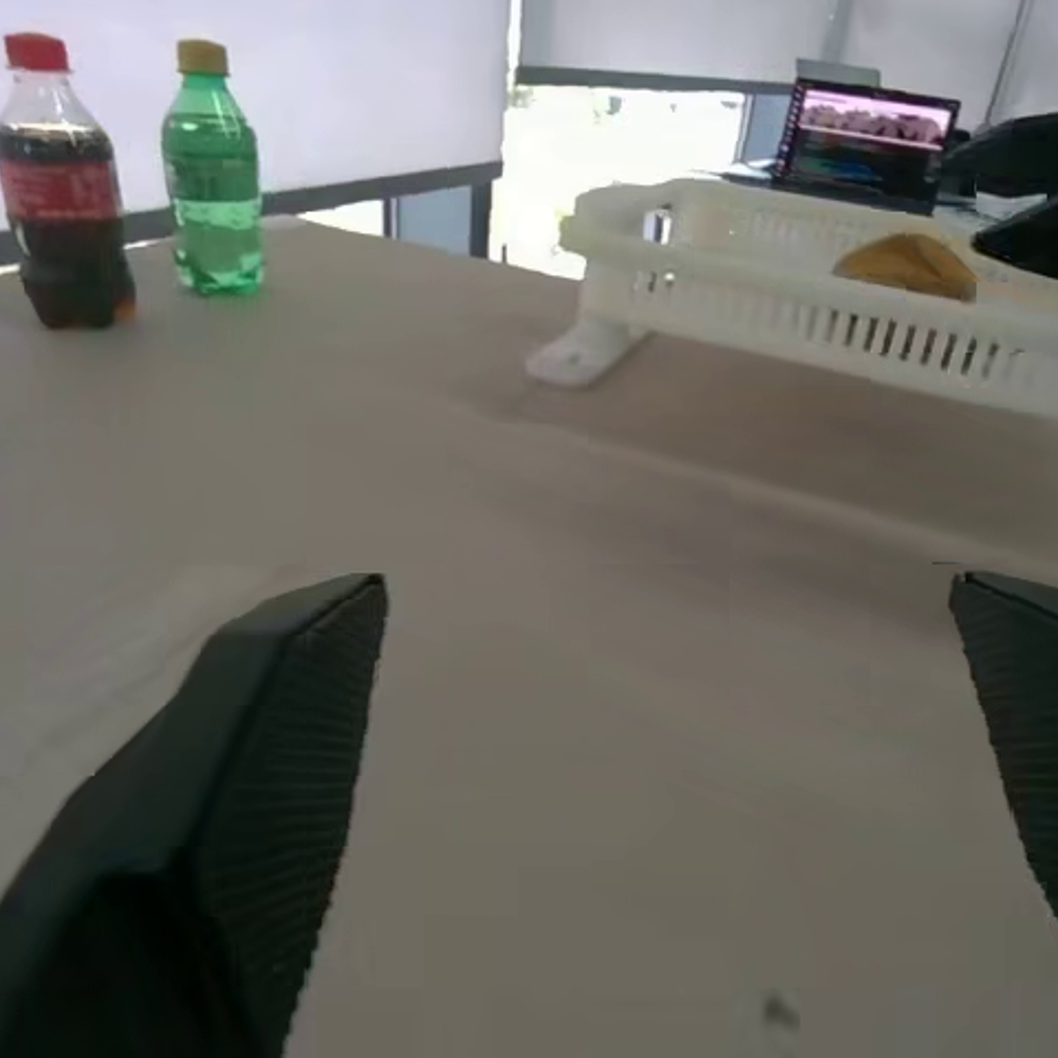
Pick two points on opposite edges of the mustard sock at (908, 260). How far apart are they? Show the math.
Real size ≈ 6.7 cm
Endpoints: (851, 249), (974, 274)
Apparent size = √((974 − 851)² + (274 − 249)²) = 126 px
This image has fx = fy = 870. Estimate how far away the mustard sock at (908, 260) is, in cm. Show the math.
Depth = focal length × real size ÷ apparent size = 870 × 6.7 ÷ 126 = 46.3 cm
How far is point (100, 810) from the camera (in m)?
0.06
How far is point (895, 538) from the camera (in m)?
0.38
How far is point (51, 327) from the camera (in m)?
0.50
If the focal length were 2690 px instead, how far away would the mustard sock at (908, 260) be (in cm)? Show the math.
Depth = focal length × real size ÷ apparent size = 2690 × 6.7 ÷ 126 = 143.0 cm
